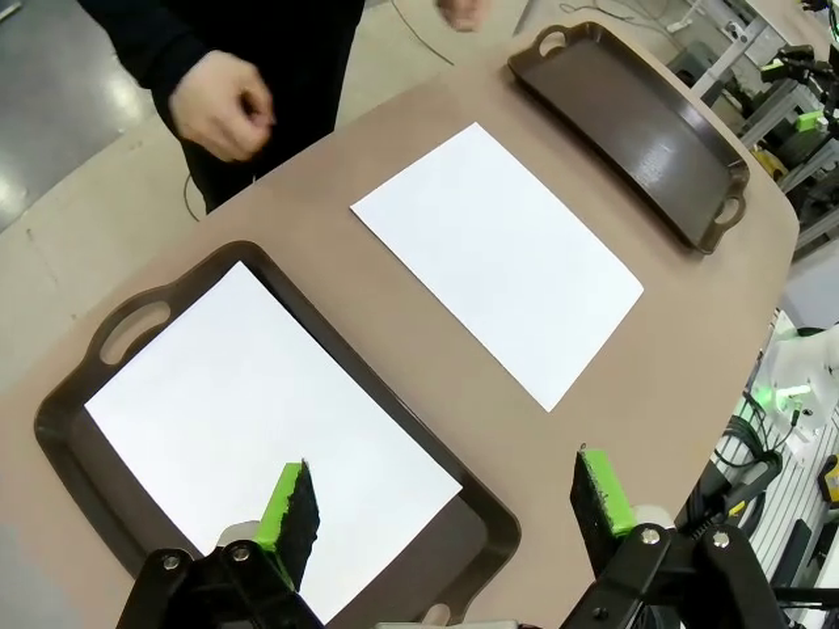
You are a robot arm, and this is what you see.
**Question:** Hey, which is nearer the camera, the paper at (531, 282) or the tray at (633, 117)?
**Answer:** The paper

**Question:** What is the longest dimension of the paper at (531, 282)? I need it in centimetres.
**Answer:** Approximately 29.6 centimetres

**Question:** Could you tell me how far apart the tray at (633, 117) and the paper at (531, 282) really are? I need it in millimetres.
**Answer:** Approximately 372 millimetres

